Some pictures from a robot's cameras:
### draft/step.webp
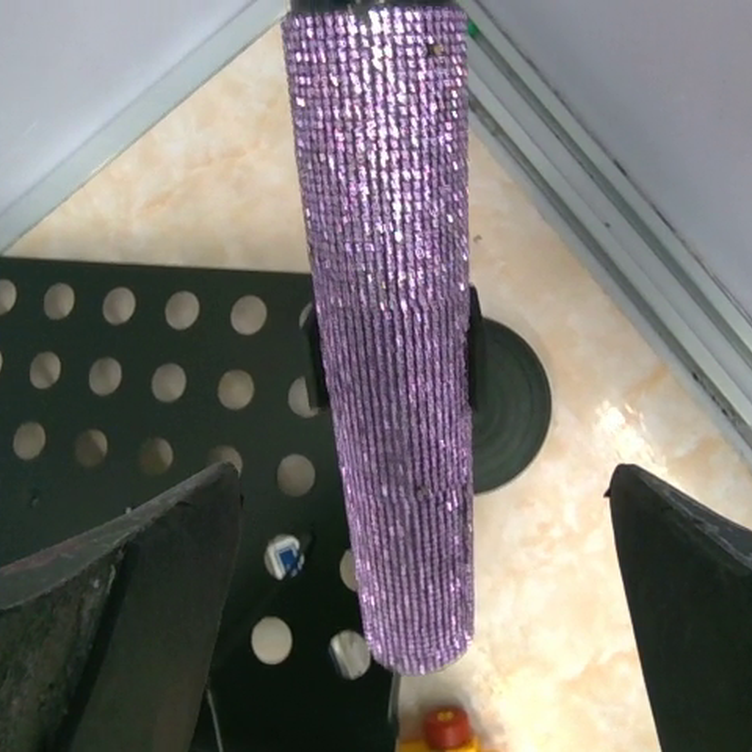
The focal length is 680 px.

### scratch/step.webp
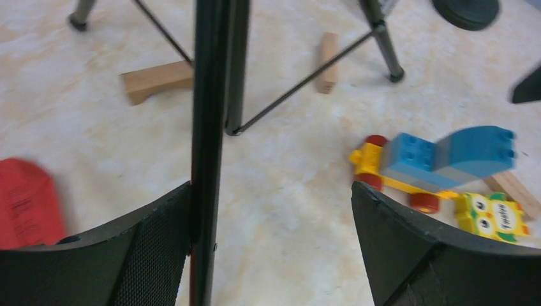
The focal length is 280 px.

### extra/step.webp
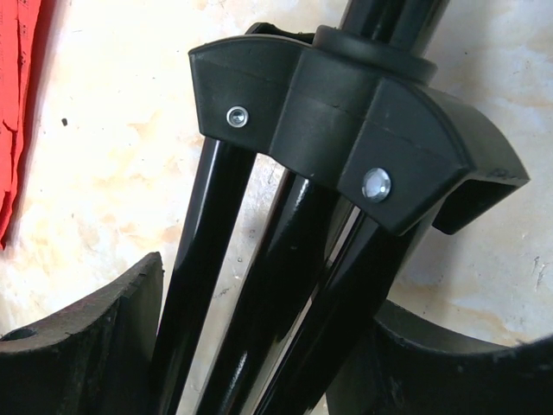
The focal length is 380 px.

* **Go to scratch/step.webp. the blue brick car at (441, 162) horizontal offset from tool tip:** right: 5.7 inches
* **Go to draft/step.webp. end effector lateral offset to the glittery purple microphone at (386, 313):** left: 0.4 inches
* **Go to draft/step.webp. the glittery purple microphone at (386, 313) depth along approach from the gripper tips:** 1.2 inches
